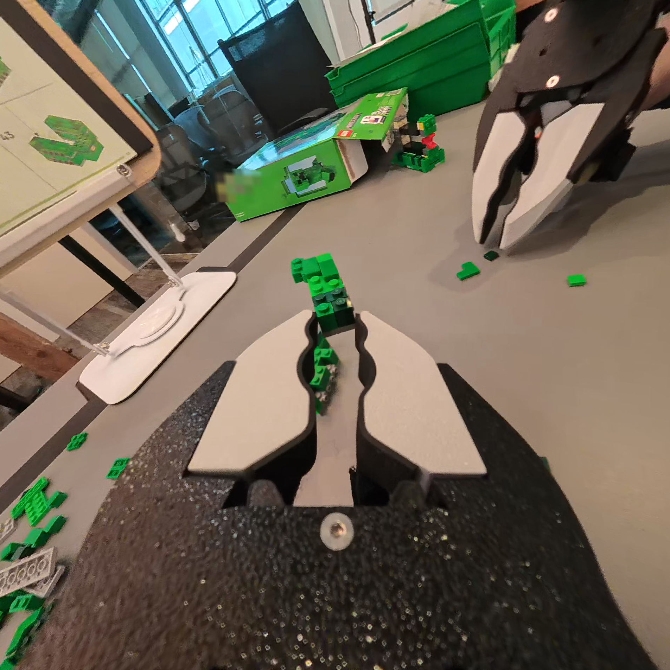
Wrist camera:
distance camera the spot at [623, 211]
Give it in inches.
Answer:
8.4 inches
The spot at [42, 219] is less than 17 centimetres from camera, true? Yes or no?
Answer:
no
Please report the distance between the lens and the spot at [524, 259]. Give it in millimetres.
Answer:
221 millimetres
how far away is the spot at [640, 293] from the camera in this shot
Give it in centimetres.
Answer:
17.0 centimetres
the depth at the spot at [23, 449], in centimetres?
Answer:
33.6 centimetres
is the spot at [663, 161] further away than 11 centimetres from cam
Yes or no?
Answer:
yes
